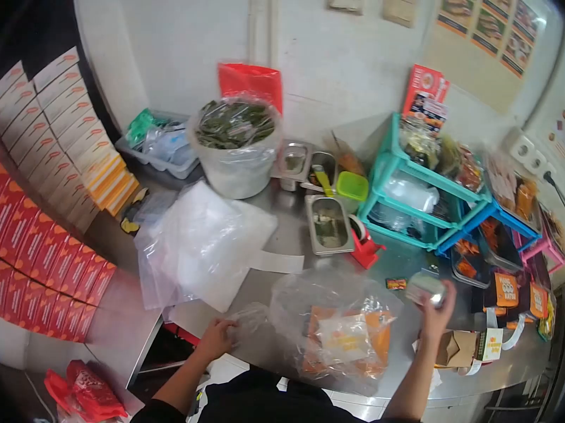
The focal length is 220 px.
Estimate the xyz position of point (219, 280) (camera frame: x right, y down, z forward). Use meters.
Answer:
(-0.171, 0.187, 0.547)

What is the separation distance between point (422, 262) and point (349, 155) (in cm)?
44.0

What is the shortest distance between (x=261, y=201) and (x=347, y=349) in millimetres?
544

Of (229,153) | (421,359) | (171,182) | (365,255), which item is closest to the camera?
(421,359)

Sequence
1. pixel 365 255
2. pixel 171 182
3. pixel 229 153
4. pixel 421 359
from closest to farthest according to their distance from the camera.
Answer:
pixel 421 359 < pixel 229 153 < pixel 365 255 < pixel 171 182

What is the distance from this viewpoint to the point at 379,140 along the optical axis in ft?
1.868

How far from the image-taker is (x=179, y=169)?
691mm

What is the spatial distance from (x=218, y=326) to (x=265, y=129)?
1.701ft

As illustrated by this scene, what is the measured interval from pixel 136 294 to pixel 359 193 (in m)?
0.756

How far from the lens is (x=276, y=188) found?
2.464ft

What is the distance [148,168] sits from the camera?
886mm

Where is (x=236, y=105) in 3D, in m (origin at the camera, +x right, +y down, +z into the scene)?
(-0.143, -0.323, 0.599)

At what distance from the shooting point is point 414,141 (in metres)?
0.410

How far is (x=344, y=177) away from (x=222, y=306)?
509mm

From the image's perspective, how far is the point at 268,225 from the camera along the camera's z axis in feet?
2.137

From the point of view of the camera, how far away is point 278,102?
579mm

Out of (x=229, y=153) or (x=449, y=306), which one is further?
(x=229, y=153)

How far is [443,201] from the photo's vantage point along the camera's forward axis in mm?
514

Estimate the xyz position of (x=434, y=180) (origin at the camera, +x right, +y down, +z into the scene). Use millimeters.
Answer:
(348, -70, 406)

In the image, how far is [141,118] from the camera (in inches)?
32.85

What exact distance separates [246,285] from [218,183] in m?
0.309

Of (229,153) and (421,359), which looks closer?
(421,359)
